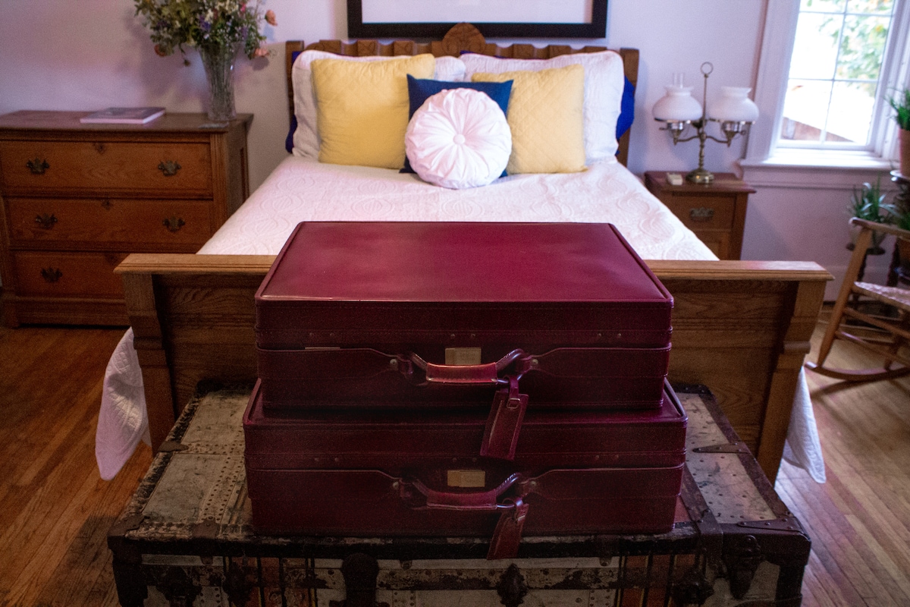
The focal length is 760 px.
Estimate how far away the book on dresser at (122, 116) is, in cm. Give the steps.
Endpoints: (86, 115), (161, 115)
Actual size ≈ 28.5 cm
Apparent size = 161 - 86 = 75 px
Distance = focal length · actual size / apparent size = 760 · 28.5 / 75 = 288.8 cm
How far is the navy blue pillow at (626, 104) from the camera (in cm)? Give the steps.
Endpoints: (627, 77), (616, 139)
Actual size ≈ 24.7 cm
Apparent size = √((627 - 616)² + (139 - 77)²) = 63 px
Distance = focal length · actual size / apparent size = 760 · 24.7 / 63 = 298.0 cm
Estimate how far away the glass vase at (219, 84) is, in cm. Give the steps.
Endpoints: (215, 46), (226, 121)
Actual size ≈ 28.8 cm
Apparent size = √((226 - 215)² + (121 - 46)²) = 76 px
Distance = focal length · actual size / apparent size = 760 · 28.8 / 76 = 288.0 cm
